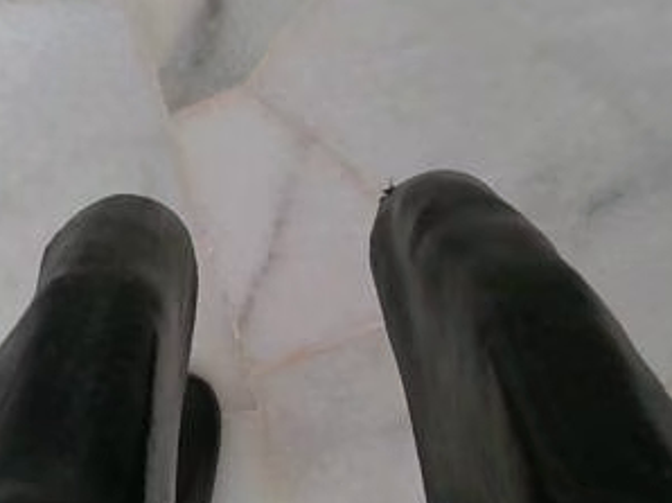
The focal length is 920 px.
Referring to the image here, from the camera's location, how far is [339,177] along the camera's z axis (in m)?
0.65

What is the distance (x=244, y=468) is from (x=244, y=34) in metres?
0.30

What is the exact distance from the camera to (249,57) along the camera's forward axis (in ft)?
2.13

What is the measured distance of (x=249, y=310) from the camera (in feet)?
2.09

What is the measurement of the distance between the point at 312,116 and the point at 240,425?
0.731ft

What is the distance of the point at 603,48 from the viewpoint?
68.3cm

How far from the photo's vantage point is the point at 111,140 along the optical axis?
63.5 cm

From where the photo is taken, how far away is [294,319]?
64.0 centimetres

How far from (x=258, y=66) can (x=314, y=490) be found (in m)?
0.30

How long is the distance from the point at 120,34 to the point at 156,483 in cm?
60.0

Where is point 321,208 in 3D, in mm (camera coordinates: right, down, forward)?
(-11, -30, 647)

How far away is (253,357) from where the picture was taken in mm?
635

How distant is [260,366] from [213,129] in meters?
0.17

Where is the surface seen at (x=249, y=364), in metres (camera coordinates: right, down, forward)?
(-0.061, 0.079, 0.634)

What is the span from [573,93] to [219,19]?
0.26m

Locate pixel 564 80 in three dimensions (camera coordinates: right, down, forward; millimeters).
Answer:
(163, -123, 677)

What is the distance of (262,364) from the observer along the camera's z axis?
63.5 centimetres

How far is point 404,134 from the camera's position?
658 mm
